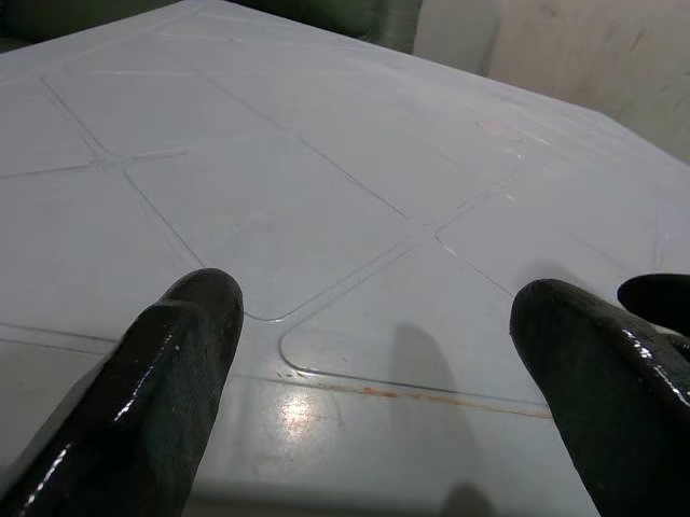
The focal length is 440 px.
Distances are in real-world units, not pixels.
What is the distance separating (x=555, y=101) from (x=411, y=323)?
2.506ft

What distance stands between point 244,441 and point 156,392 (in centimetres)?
4.6

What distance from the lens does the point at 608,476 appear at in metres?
0.070

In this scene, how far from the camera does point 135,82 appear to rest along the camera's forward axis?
0.274m

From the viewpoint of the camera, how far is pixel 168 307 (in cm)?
7.4

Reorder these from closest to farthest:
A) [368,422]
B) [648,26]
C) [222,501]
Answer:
1. [222,501]
2. [368,422]
3. [648,26]

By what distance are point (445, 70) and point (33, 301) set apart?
704 mm

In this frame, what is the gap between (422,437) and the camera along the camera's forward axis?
0.115 meters

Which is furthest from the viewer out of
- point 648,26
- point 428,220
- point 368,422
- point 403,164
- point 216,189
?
point 648,26

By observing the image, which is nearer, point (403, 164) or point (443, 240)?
point (443, 240)

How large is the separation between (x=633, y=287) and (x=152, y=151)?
22.9cm

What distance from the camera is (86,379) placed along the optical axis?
65 mm

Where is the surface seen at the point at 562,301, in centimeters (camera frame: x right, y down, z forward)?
(4.0, 0.8, 8.4)

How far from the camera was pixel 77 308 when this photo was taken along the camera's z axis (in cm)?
11.4

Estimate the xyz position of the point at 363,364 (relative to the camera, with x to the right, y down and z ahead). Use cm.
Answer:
(0.3, 3.1, 12.9)

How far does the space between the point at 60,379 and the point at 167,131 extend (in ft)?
0.526

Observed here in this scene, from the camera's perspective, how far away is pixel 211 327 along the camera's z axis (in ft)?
0.262

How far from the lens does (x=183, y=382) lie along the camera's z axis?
6.9cm

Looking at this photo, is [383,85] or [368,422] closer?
[368,422]

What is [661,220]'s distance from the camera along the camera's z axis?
1.147 feet

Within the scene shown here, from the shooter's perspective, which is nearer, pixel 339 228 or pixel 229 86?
pixel 339 228

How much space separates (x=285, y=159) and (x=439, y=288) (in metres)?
0.115

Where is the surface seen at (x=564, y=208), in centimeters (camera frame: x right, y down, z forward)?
(14.7, -3.5, 30.4)
